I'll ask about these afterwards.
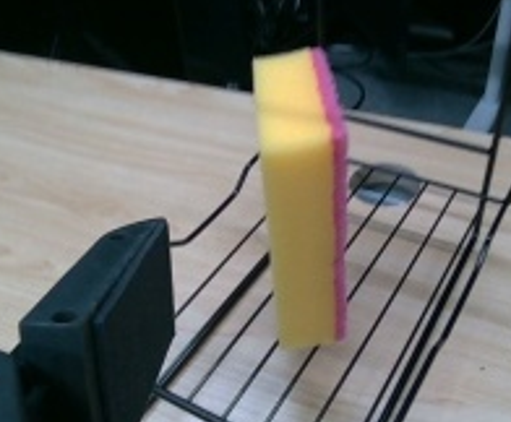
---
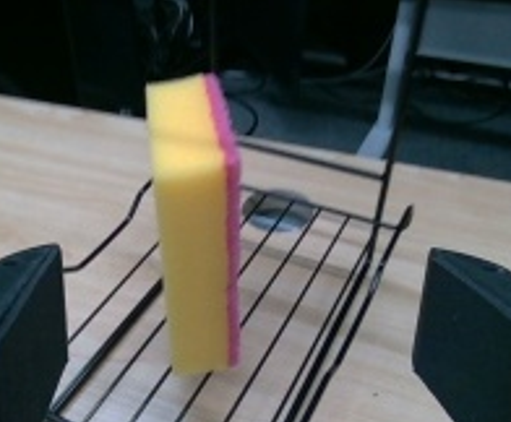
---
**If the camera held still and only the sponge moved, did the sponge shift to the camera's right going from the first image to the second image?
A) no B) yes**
A)

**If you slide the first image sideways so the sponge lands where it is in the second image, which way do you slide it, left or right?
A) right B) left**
B)

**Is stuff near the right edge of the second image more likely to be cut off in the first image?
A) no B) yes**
B)

